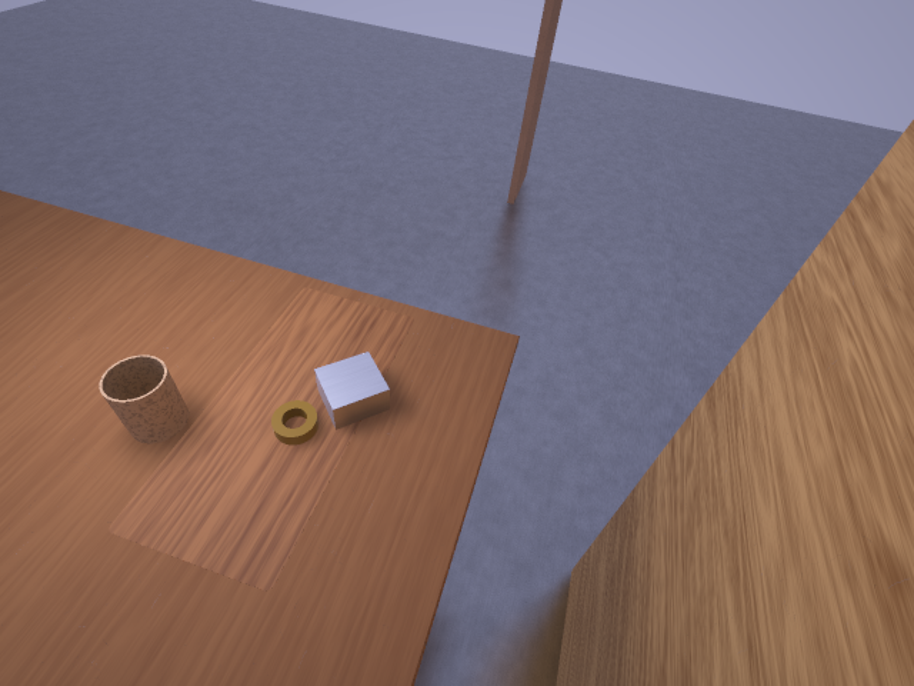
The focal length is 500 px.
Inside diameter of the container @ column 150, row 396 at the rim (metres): 0.07 m
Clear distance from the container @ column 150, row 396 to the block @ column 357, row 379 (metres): 0.17 m
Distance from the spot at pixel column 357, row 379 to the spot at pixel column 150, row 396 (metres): 0.24 m
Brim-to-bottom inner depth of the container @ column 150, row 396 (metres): 0.09 m
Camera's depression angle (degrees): 47°
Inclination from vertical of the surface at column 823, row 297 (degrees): 0°
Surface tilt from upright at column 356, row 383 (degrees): 90°
